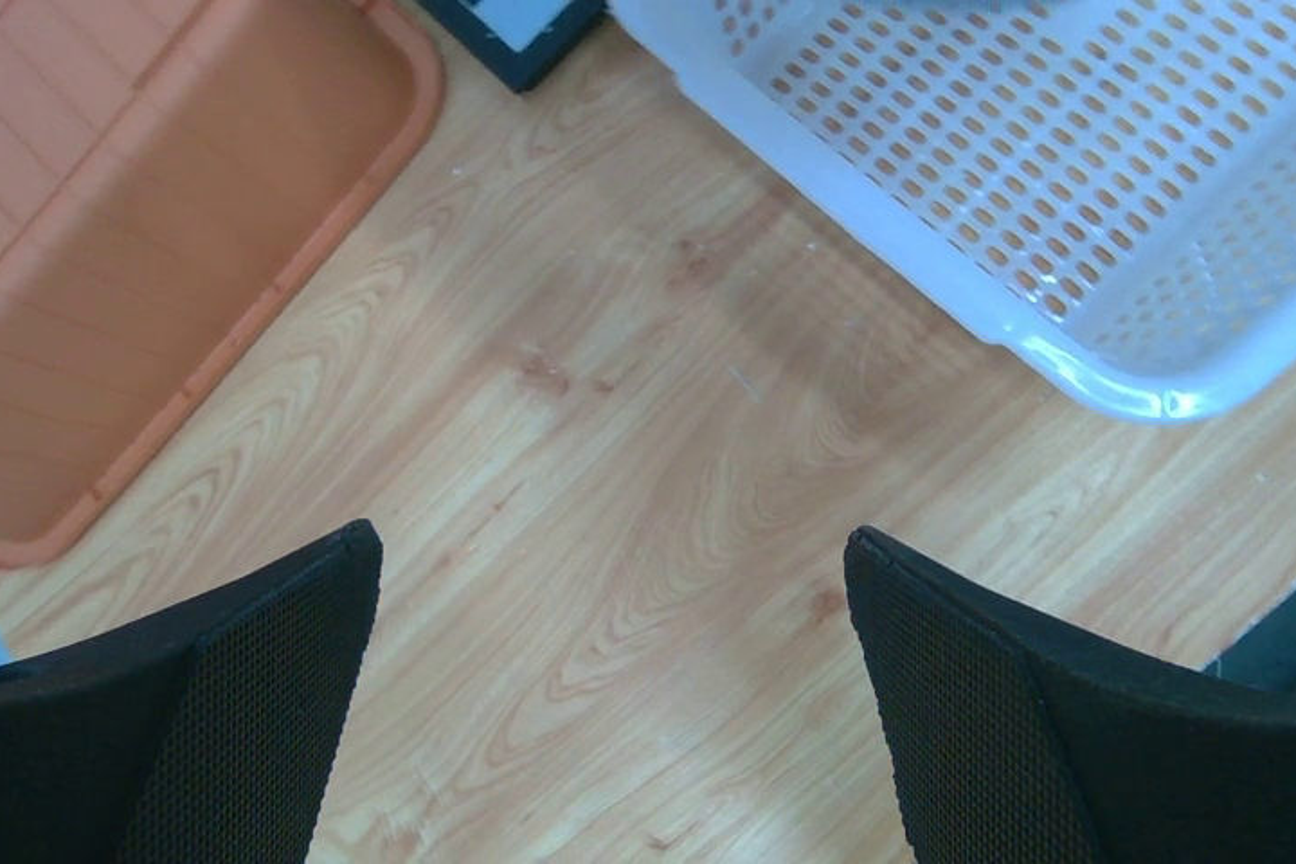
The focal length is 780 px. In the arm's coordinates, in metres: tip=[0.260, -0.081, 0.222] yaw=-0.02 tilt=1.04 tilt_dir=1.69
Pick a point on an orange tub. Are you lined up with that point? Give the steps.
Orange tub: at (119, 157)
Spot straight below the gripper: (718, 553)
Gap right in the image ≈ -0.239 m
Gap up in the image ≈ 0.157 m
Image right, in the arm's axes = (cos(yaw), sin(yaw)) = (cos(-0.02), sin(-0.02)) = (1.000, -0.020)
Image up, in the arm's axes = (-sin(yaw), cos(yaw)) = (0.020, 1.000)
Move = gap right × image right + gap up × image up = -0.239 × (1.000, -0.020) + 0.157 × (0.020, 1.000) = (-0.236, 0.162) m
Goal = tip + move = (0.260, -0.081) + (-0.236, 0.162) = (0.024, 0.081) m
Distance to move = √((-0.236)² + 0.162²) = 0.286 m
Lined up (within 0.02 m)? 0.286 ≥ 0.02, so no
